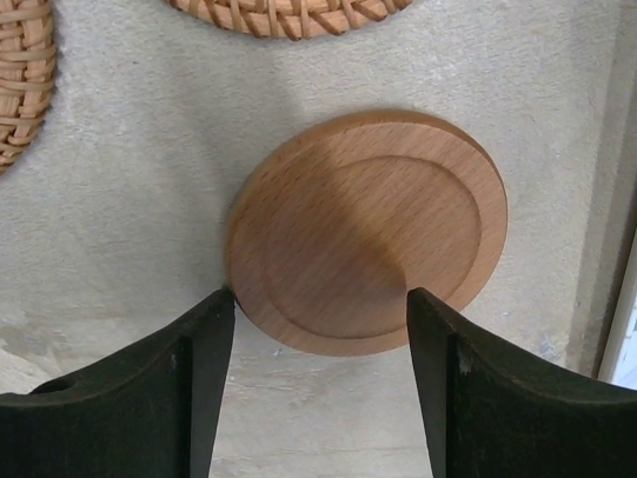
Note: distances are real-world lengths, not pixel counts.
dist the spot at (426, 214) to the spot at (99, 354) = 11.7 centimetres.
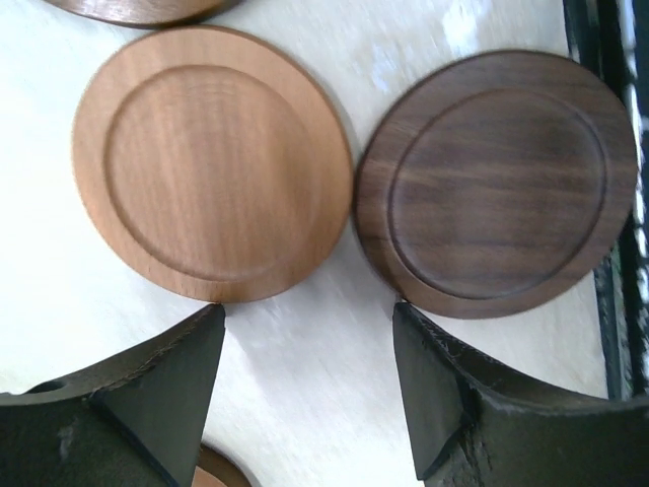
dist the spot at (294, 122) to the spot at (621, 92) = 9.7 centimetres.
